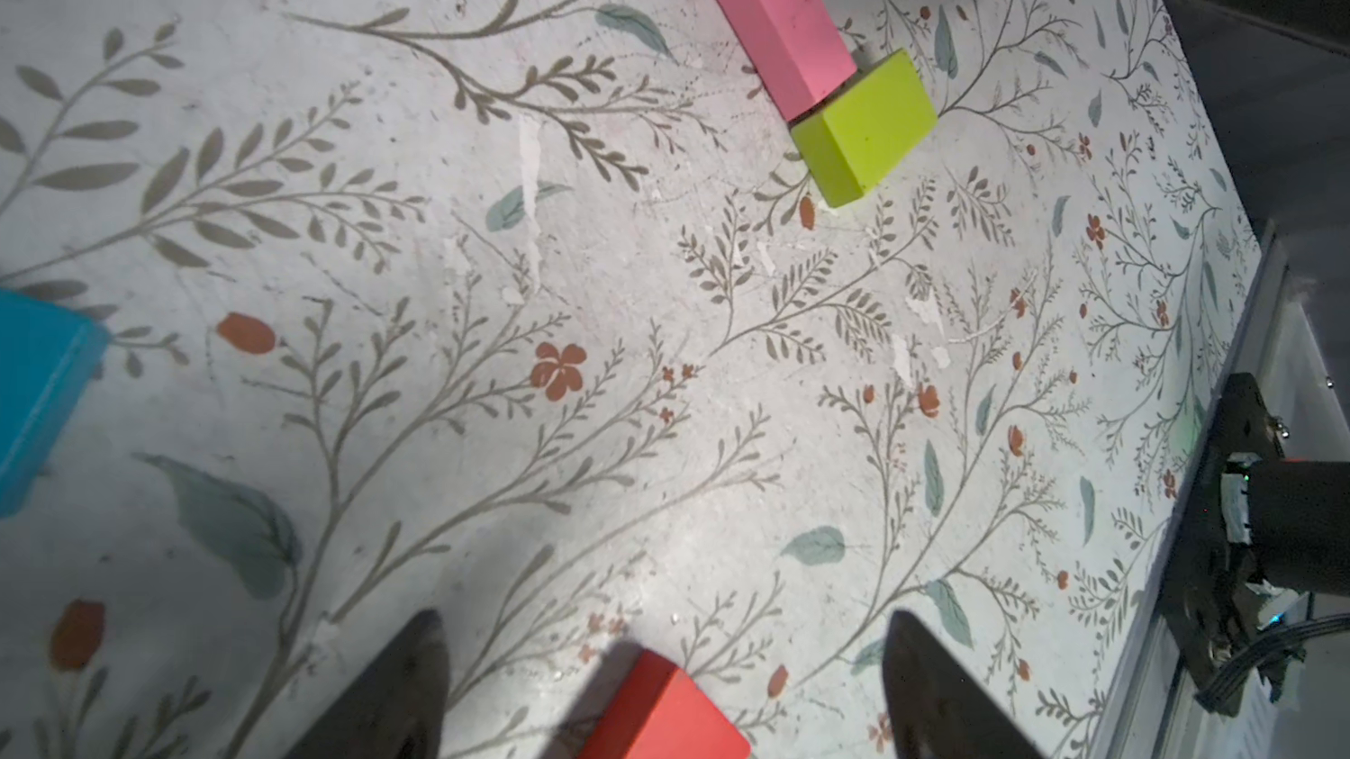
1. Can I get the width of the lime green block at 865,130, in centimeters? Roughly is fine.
3 centimeters.
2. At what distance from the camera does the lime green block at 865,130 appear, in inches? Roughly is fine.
8 inches.
